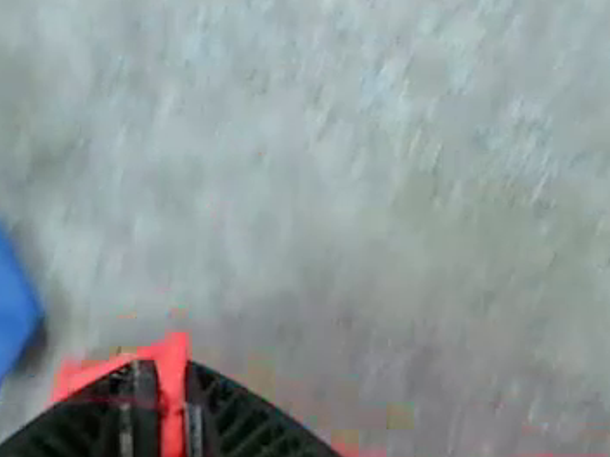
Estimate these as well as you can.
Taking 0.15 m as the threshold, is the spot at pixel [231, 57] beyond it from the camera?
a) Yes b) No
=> a
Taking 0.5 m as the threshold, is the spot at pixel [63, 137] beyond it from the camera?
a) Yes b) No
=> b
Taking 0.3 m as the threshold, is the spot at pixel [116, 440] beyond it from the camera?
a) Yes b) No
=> b
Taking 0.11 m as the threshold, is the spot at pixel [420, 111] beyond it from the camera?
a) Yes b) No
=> a
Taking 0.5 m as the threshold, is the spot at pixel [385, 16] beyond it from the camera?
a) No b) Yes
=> a
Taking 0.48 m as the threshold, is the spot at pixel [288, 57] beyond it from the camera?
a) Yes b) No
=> b
